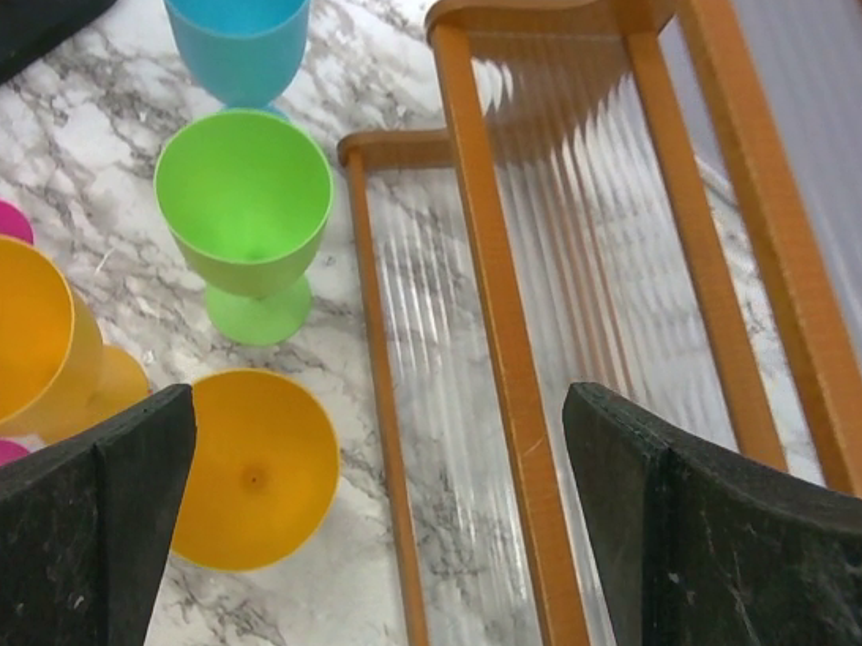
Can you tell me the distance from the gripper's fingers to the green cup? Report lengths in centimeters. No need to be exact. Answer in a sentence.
The green cup is located 24 centimeters from the end effector's fingertips.
